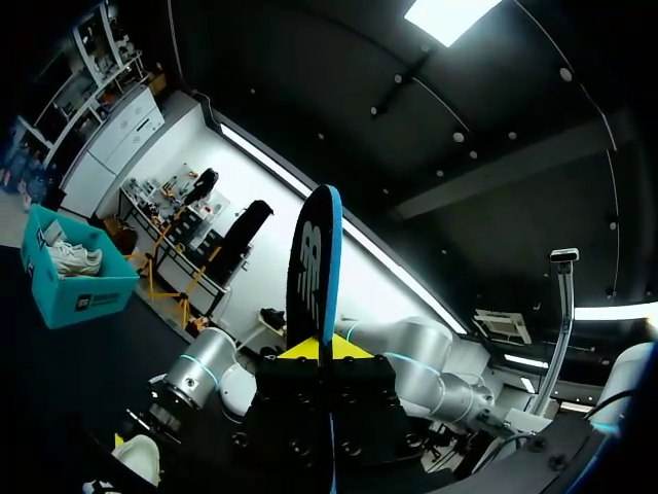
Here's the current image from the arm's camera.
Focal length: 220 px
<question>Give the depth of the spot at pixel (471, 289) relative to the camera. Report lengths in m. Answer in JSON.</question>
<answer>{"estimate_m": 3.63}</answer>
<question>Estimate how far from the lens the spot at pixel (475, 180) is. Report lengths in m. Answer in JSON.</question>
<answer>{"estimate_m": 1.62}</answer>
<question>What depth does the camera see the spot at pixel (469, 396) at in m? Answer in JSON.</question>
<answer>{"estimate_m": 0.34}</answer>
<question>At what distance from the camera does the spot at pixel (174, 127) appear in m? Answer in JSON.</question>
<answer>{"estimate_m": 2.26}</answer>
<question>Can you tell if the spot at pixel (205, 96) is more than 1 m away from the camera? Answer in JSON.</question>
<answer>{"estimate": true}</answer>
